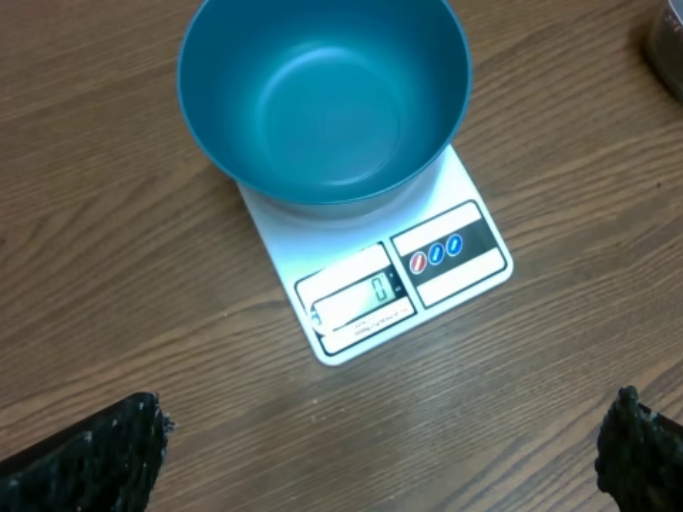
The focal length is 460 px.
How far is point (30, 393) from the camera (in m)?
0.31
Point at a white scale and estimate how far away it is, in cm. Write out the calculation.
Location: (383, 268)
Edge pixels: (282, 280), (475, 190)
Apparent size = sqrt((475 - 282)^2 + (280 - 190)^2) = 213 px
Real size ≈ 15.0 cm
Depth = focal length * real size / apparent size = 460 * 15.0 / 213 = 32.4 cm
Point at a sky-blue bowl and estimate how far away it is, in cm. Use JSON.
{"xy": [323, 83], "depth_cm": 32.7}
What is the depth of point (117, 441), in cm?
8.0
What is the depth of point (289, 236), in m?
0.32
